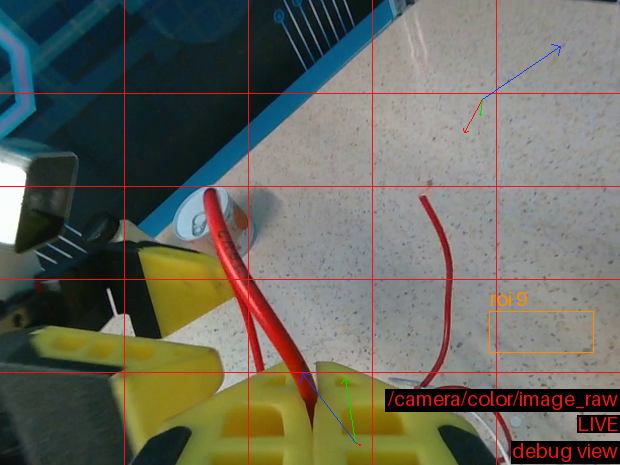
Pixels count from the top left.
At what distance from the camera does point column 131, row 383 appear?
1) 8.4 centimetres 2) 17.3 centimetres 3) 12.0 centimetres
3)
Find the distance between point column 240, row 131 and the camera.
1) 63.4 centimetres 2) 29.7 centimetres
1)
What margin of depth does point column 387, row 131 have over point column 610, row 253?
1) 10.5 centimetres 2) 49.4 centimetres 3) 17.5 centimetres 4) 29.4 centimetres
3)
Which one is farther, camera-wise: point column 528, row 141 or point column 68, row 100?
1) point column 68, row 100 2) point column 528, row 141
1)
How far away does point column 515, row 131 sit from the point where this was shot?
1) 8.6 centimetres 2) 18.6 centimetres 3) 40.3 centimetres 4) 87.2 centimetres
3)
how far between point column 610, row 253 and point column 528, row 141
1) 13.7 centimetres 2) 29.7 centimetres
1)
